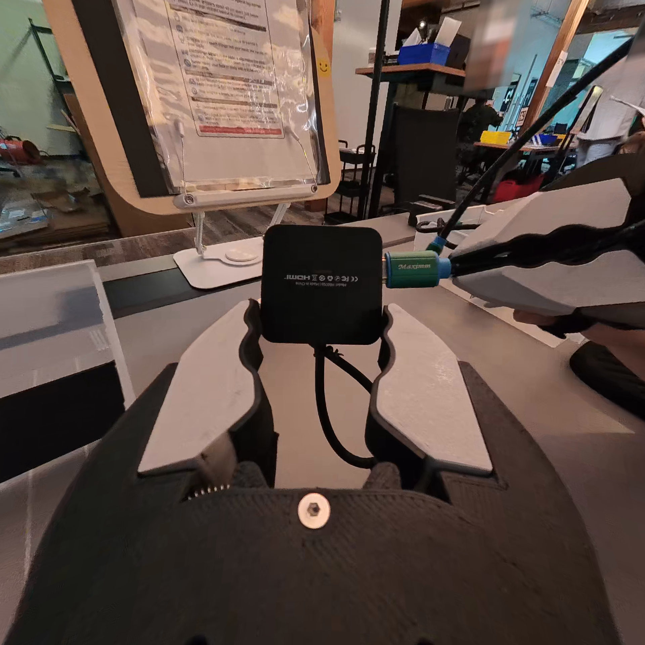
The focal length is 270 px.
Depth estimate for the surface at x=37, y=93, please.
Around 437.7 cm.

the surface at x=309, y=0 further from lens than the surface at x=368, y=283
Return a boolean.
True

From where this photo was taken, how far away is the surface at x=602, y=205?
Around 13.6 cm.

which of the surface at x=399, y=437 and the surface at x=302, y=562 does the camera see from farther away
The surface at x=399, y=437.

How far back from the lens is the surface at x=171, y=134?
Around 32.9 cm.

